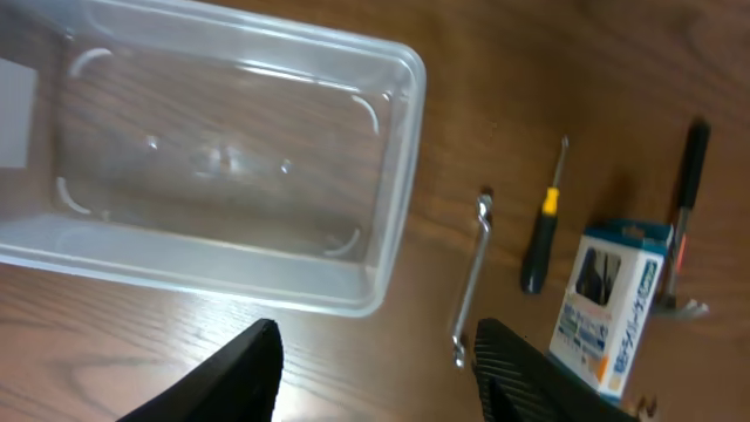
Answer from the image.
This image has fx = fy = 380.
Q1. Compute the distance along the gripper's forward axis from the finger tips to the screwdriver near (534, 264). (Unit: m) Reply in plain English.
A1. The screwdriver near (534, 264) lies ahead of the gripper tips, along the gripper axis, by 0.224 m.

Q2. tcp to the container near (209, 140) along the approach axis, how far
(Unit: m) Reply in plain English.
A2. Looking down the gripper's axis, the fingertips are behind the container near (209, 140) by 0.267 m.

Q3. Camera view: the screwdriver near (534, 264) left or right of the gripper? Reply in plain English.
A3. In the photo, the screwdriver near (534, 264) is found to the right of the gripper.

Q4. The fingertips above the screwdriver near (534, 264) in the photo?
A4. No.

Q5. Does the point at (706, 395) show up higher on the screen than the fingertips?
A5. No.

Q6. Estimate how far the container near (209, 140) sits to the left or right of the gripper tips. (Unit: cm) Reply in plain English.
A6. The arm's lateral step to align the jaws with the container near (209, 140) is 15.0 cm left.

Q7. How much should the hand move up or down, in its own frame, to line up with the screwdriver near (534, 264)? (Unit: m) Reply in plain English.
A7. In the gripper frame, the vertical correction needed to align with the screwdriver near (534, 264) is 0.119 m down.

